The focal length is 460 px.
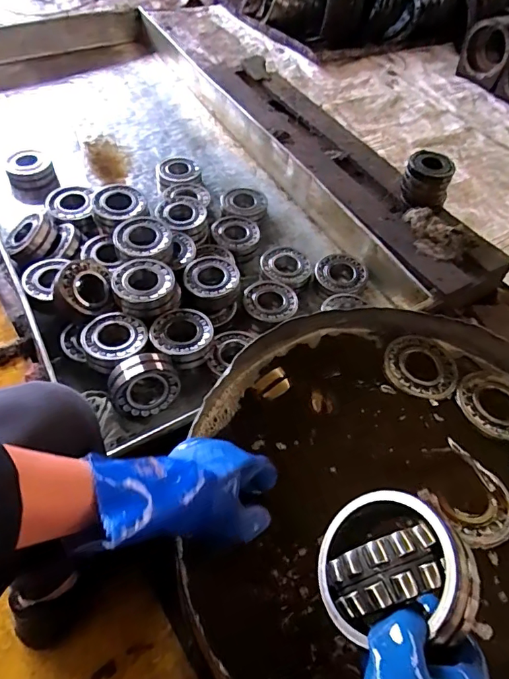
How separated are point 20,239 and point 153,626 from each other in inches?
27.69

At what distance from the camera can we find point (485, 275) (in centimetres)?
101.6

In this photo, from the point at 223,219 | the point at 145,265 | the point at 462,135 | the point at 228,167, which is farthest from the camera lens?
the point at 462,135

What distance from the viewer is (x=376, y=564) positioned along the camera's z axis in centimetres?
32.9

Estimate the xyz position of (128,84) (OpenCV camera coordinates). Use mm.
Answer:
(-332, -673, 1221)

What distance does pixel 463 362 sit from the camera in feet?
2.219

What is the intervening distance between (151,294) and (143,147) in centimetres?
54.0

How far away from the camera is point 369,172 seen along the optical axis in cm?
121.4

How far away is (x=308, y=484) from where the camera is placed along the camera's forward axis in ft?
1.812

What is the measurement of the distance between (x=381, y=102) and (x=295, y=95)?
35.8 centimetres

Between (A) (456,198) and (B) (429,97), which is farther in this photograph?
(B) (429,97)

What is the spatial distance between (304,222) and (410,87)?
869 mm

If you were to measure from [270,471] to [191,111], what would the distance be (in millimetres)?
1013

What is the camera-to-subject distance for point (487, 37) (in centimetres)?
151.1

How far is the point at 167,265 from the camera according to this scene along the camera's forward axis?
81.6 centimetres

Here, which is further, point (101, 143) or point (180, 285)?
point (101, 143)

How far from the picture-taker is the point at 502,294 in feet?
3.512

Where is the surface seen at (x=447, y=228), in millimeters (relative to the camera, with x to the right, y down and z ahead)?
(423, -243, 1014)

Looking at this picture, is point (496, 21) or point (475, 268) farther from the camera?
point (496, 21)

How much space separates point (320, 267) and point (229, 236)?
0.663 ft

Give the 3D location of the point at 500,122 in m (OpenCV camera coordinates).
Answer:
(0.787, -0.694, 1.478)

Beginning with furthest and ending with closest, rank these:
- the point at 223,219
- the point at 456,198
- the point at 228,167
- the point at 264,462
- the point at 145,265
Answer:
the point at 456,198 > the point at 228,167 > the point at 223,219 > the point at 145,265 > the point at 264,462

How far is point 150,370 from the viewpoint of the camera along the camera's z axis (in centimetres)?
69.3
